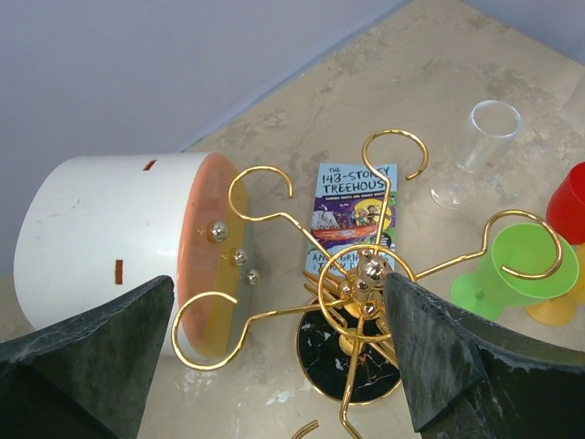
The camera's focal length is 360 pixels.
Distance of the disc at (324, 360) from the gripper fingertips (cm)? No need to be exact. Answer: 37 cm
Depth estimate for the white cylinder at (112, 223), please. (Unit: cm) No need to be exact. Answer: 32 cm
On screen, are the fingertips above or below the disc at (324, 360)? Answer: Above
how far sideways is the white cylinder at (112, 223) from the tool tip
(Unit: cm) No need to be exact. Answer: Left by 16 cm
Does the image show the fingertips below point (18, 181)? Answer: Yes
